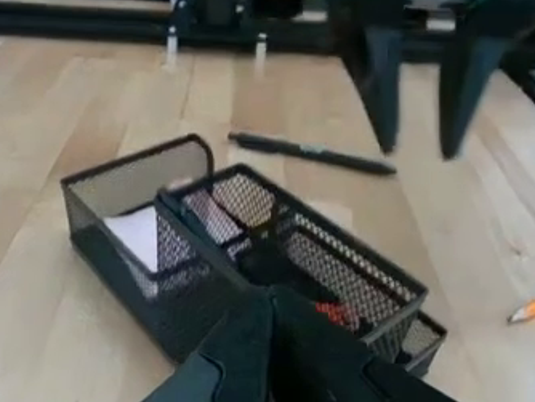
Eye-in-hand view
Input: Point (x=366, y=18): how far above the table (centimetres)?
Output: approximately 15.9 cm
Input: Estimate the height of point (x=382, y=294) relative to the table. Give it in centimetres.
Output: approximately 8.6 cm
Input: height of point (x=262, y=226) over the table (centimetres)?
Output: approximately 7.5 cm
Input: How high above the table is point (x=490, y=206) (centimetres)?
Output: approximately 0.0 cm
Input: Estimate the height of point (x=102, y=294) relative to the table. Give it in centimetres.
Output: approximately 0.0 cm
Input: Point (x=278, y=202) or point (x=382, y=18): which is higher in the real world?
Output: point (x=382, y=18)
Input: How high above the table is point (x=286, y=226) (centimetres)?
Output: approximately 8.3 cm
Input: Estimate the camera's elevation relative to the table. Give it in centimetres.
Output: approximately 23.3 cm
